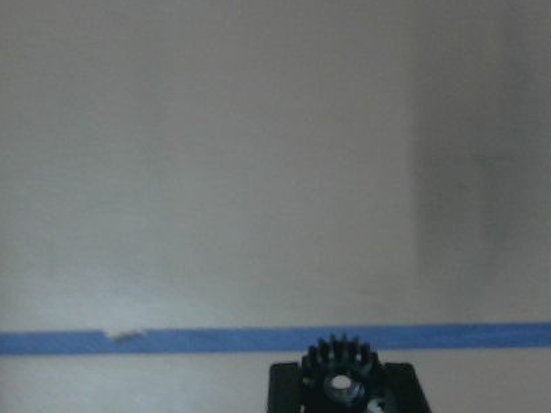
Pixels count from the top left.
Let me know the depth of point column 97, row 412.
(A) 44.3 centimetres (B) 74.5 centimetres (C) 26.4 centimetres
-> (C) 26.4 centimetres
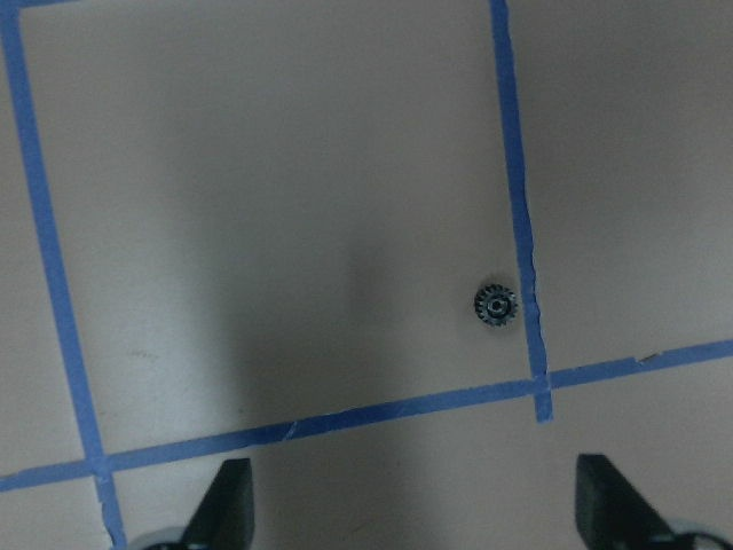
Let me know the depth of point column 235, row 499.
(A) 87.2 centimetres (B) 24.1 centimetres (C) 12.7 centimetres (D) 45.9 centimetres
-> (C) 12.7 centimetres
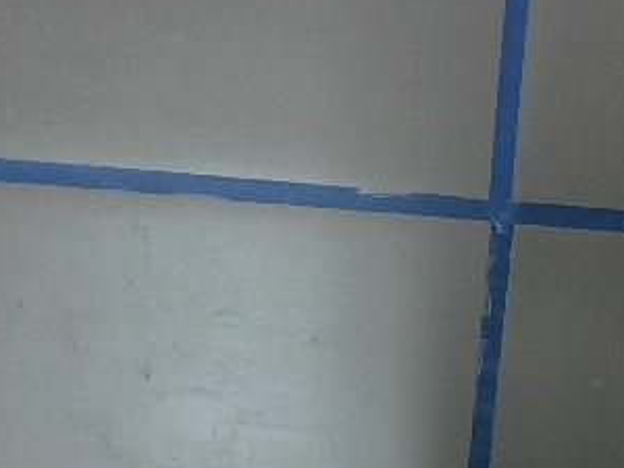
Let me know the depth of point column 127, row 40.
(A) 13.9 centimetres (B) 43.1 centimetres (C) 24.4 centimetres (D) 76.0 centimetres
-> (B) 43.1 centimetres
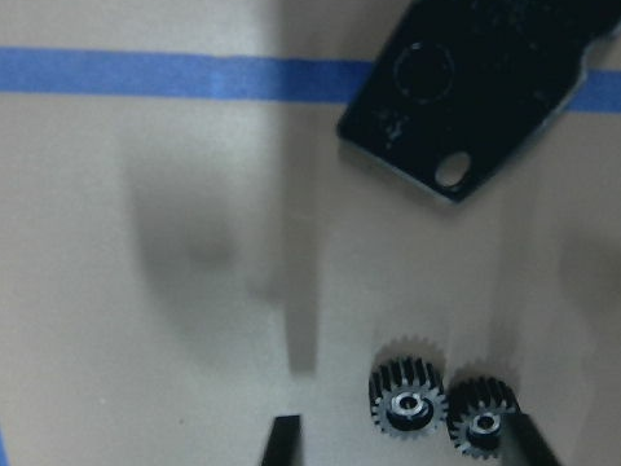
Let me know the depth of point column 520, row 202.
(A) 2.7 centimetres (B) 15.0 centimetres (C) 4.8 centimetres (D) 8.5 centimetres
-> (B) 15.0 centimetres
